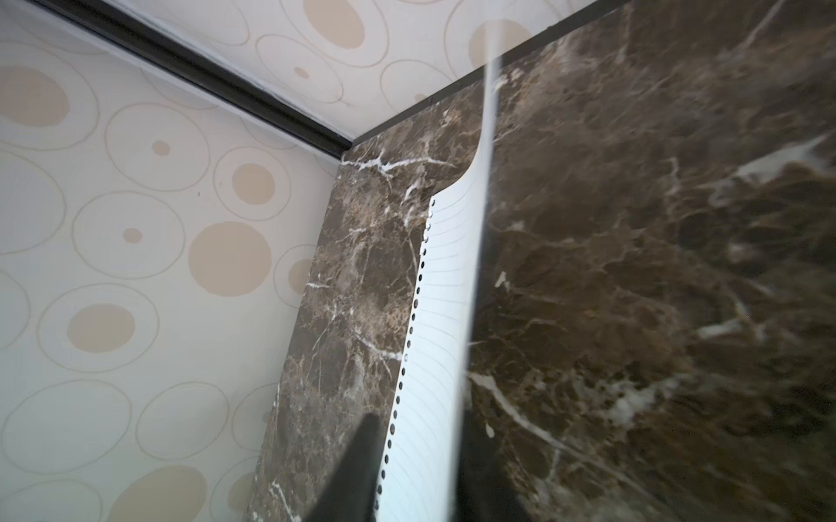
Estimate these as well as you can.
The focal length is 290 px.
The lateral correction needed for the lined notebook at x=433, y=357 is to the right.
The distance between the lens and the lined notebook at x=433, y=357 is 19.7 cm.
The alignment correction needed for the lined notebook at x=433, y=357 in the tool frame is 1.1 cm right and 5.6 cm down.
